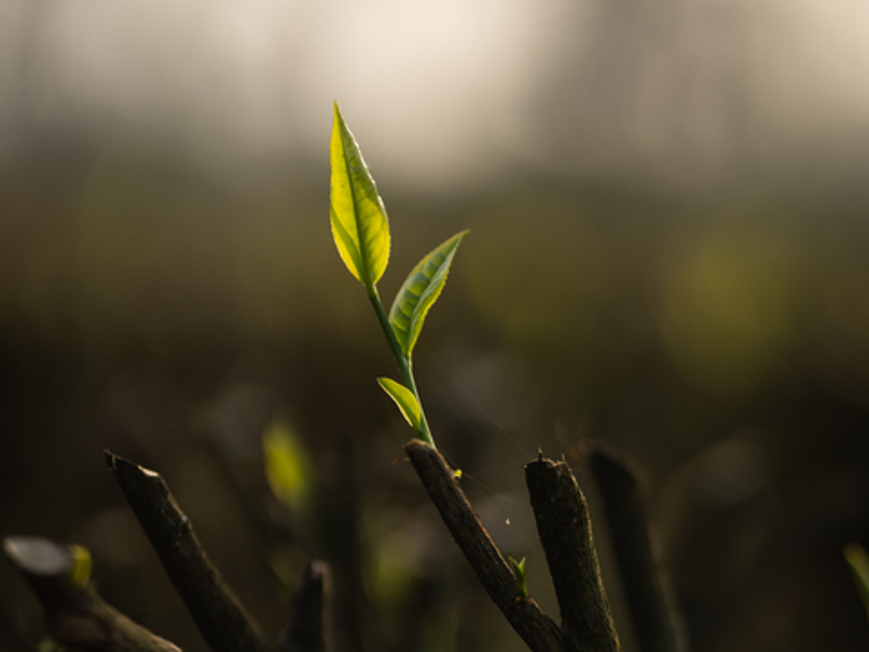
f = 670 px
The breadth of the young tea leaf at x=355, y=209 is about 10 millimeters.
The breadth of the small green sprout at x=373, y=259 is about 20 millimeters.
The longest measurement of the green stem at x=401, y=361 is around 31 millimeters.
